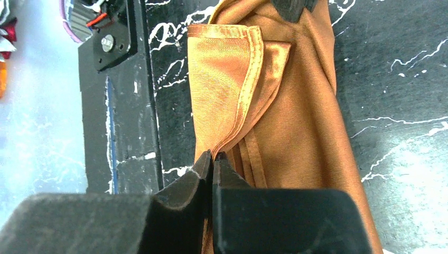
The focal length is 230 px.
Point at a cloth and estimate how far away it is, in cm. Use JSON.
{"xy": [266, 111], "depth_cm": 15.2}
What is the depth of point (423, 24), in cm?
12.0
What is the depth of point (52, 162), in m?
0.326
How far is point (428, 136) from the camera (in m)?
0.115
